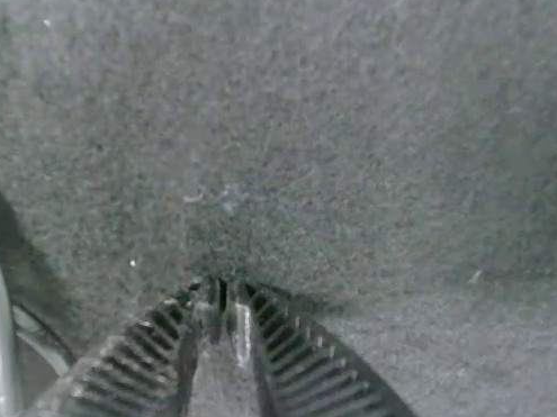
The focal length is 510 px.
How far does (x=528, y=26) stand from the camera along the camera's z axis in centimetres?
8.8

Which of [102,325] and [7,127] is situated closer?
[7,127]

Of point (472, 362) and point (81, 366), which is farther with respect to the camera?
point (472, 362)

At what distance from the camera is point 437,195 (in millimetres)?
103

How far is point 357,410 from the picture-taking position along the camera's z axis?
84 mm

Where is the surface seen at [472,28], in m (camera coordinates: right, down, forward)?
(0.032, -0.030, 0.089)

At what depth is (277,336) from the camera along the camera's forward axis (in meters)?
0.102

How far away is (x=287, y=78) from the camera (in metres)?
0.090

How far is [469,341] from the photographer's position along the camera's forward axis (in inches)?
4.77

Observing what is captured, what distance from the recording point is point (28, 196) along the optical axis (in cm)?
10.3

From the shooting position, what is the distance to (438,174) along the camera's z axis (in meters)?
0.101

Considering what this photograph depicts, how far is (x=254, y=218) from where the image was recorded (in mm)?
105

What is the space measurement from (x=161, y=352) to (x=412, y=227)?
5.6 centimetres

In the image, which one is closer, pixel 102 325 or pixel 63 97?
pixel 63 97

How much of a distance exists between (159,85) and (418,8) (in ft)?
0.152

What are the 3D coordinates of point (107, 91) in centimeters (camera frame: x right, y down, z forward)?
(-3.2, -2.2, 9.4)

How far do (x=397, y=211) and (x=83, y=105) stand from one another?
0.065m

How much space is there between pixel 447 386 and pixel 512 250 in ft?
0.134

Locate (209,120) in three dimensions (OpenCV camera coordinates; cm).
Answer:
(-1.3, -1.6, 9.5)

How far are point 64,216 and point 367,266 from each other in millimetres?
65

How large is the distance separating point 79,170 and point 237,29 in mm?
42
